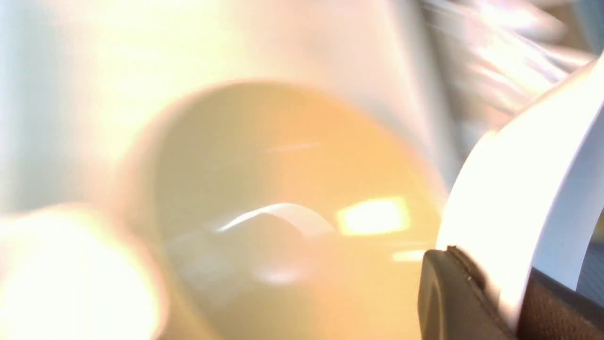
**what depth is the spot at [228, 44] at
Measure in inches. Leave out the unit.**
18.6

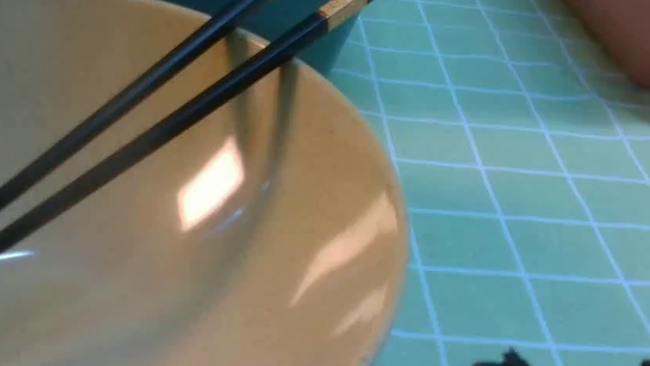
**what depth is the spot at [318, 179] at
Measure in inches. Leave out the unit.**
9.8

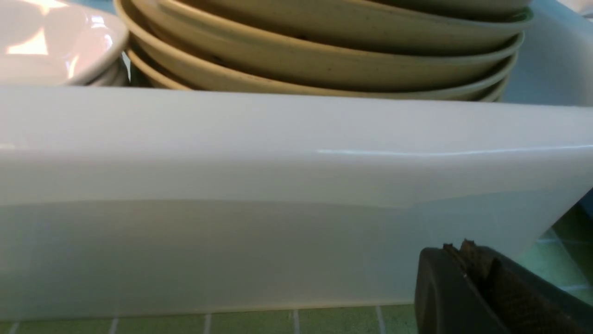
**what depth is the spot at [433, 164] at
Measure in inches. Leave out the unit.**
5.6

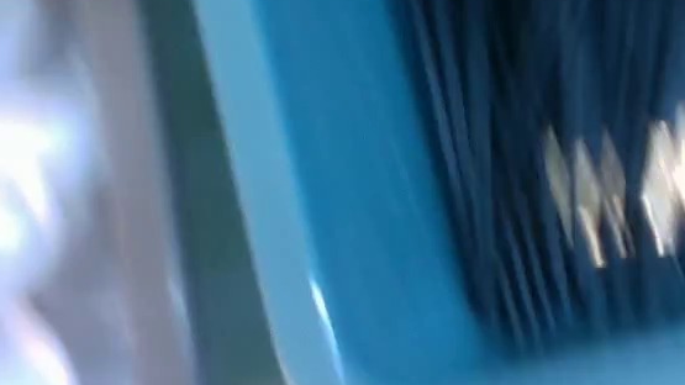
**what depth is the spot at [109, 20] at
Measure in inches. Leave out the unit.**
10.6

